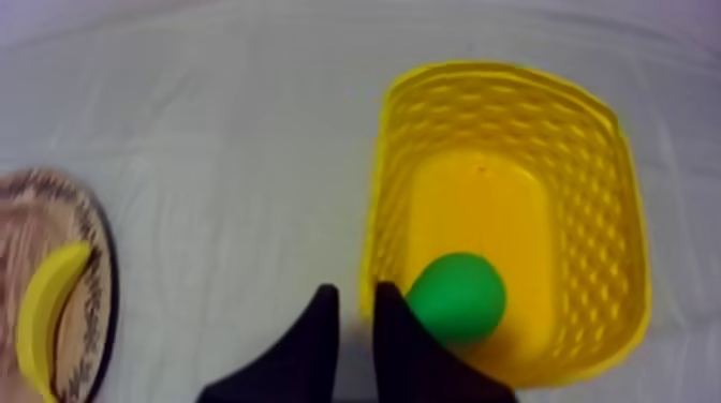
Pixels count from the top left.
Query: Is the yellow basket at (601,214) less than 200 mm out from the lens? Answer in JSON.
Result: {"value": false}
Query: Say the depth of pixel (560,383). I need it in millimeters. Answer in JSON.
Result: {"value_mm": 188}
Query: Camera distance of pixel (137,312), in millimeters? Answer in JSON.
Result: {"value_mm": 292}
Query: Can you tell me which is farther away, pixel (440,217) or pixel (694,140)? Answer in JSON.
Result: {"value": "pixel (694,140)"}
